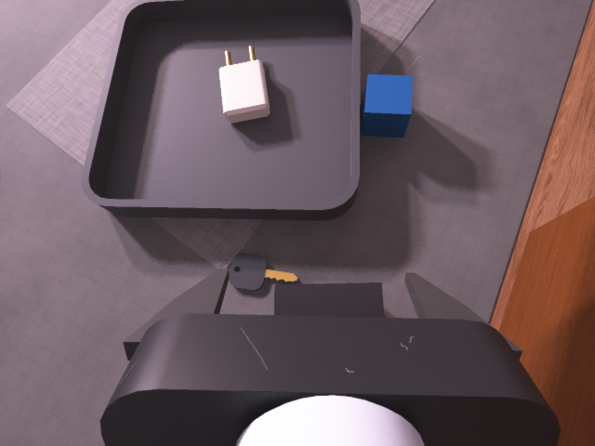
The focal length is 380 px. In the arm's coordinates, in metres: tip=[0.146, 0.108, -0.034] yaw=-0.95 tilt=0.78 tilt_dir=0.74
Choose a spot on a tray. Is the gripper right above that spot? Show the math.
Tray: at (188, 127)
Spot straight below the gripper: (322, 290)
Offset right in the image ≈ -0.103 m
Offset up in the image ≈ 0.123 m
Image right, in the arm's axes = (cos(yaw), sin(yaw)) = (cos(-0.95), sin(-0.95)) = (0.582, -0.813)
Image up, in the arm's axes = (-sin(yaw), cos(yaw)) = (0.813, 0.582)
Move = offset right × image right + offset up × image up = -0.103 × (0.582, -0.813) + 0.123 × (0.813, 0.582) = (0.040, 0.155) m
New position = tip + move = (0.146, 0.108) + (0.040, 0.155) = (0.186, 0.263) m
Distance to move = √(0.040² + 0.155²) = 0.160 m
Lined up (within 0.02 m)? 0.160 ≥ 0.02, so no
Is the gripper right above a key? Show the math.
Key: at (254, 272)
Spot straight below the gripper: (322, 290)
Offset right in the image ≈ -0.046 m
Offset up in the image ≈ 0.012 m
Image right, in the arm's axes = (cos(yaw), sin(yaw)) = (cos(-0.95), sin(-0.95)) = (0.582, -0.813)
Image up, in the arm's axes = (-sin(yaw), cos(yaw)) = (0.813, 0.582)
Move = offset right × image right + offset up × image up = -0.046 × (0.582, -0.813) + 0.012 × (0.813, 0.582) = (-0.017, 0.044) m
New position = tip + move = (0.146, 0.108) + (-0.017, 0.044) = (0.129, 0.152) m
Distance to move = √((-0.017)² + 0.044²) = 0.047 m
Lined up (within 0.02 m)? 0.047 ≥ 0.02, so no
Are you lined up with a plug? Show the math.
Plug: at (244, 89)
Spot straight below the gripper: (322, 290)
Offset right in the image ≈ -0.057 m
Offset up in the image ≈ 0.143 m
Image right, in the arm's axes = (cos(yaw), sin(yaw)) = (cos(-0.95), sin(-0.95)) = (0.582, -0.813)
Image up, in the arm's axes = (-sin(yaw), cos(yaw)) = (0.813, 0.582)
Move = offset right × image right + offset up × image up = -0.057 × (0.582, -0.813) + 0.143 × (0.813, 0.582) = (0.083, 0.130) m
New position = tip + move = (0.146, 0.108) + (0.083, 0.130) = (0.229, 0.238) m
Distance to move = √(0.083² + 0.130²) = 0.154 m
Lined up (within 0.02 m)? 0.154 ≥ 0.02, so no
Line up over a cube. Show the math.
Cube: at (387, 105)
Spot straight below the gripper: (322, 290)
Offset right in the image ≈ 0.042 m
Offset up in the image ≈ 0.117 m
Image right, in the arm's axes = (cos(yaw), sin(yaw)) = (cos(-0.95), sin(-0.95)) = (0.582, -0.813)
Image up, in the arm's axes = (-sin(yaw), cos(yaw)) = (0.813, 0.582)
Move = offset right × image right + offset up × image up = 0.042 × (0.582, -0.813) + 0.117 × (0.813, 0.582) = (0.120, 0.034) m
New position = tip + move = (0.146, 0.108) + (0.120, 0.034) = (0.266, 0.142) m
Distance to move = √(0.120² + 0.034²) = 0.125 m
Lined up to begin with (within 0.02 m)? 0.125 ≥ 0.02, so no
